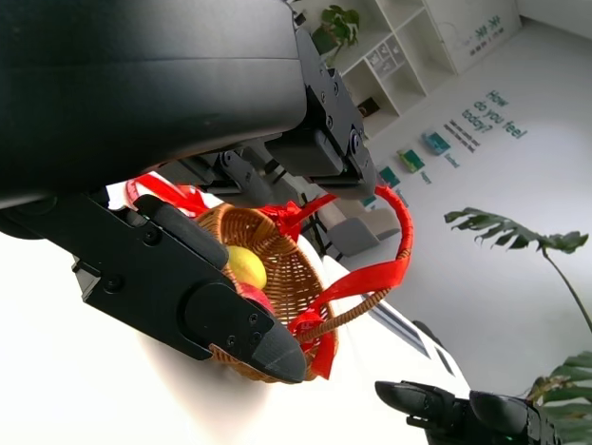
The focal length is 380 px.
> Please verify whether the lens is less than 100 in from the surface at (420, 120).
No.
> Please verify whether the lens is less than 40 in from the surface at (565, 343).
No.
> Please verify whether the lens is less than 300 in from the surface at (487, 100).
Yes.
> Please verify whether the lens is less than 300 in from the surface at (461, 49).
Yes.
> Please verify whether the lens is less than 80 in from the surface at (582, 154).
No.
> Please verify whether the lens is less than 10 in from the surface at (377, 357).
No.
